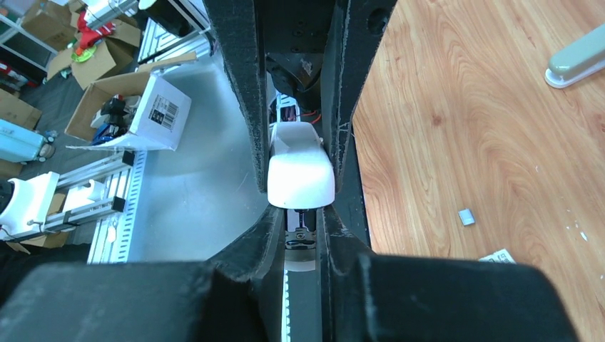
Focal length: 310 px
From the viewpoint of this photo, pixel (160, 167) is 64.5cm away.
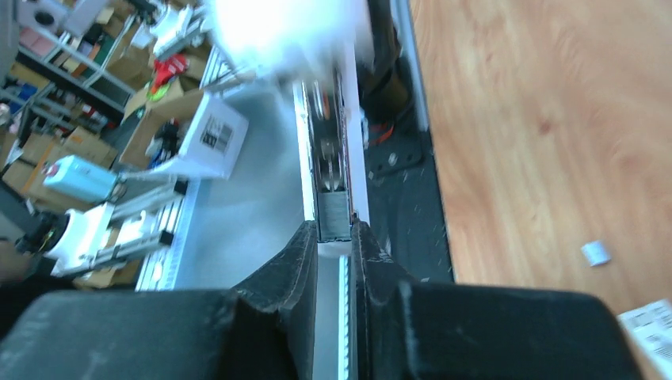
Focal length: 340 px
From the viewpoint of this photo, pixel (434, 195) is 38.2cm away.
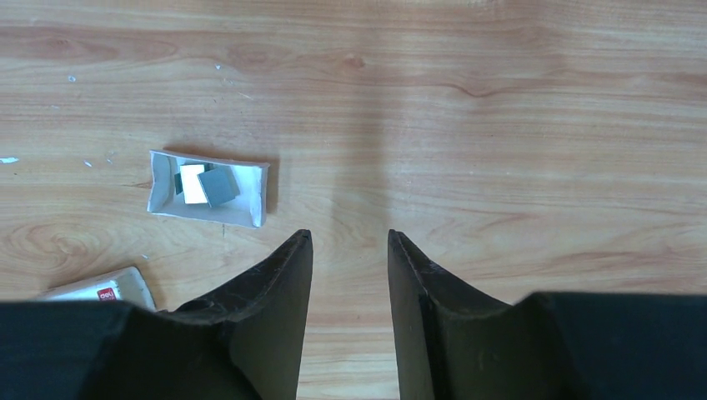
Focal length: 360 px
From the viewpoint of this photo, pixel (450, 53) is 16.6cm away.
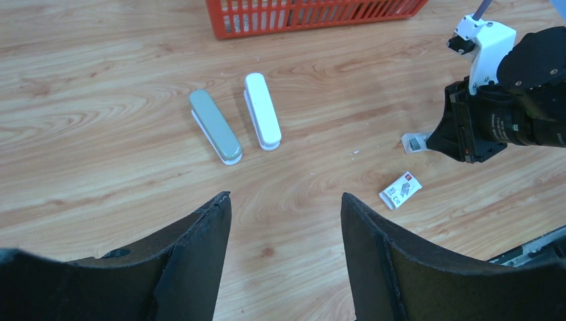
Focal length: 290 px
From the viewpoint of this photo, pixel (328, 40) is 50.7cm away.
